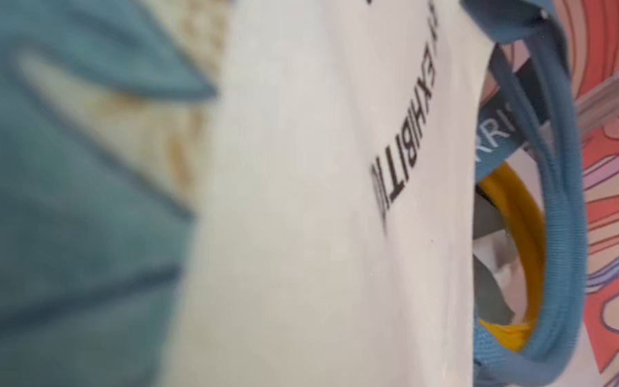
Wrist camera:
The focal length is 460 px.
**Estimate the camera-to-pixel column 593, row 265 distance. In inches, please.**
approximately 20.5 in

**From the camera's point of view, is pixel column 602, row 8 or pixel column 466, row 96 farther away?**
pixel column 602, row 8

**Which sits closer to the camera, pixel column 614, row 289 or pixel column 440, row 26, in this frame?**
pixel column 440, row 26

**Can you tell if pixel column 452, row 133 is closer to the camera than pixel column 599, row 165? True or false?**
true

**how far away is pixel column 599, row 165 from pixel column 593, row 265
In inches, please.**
approximately 5.5 in

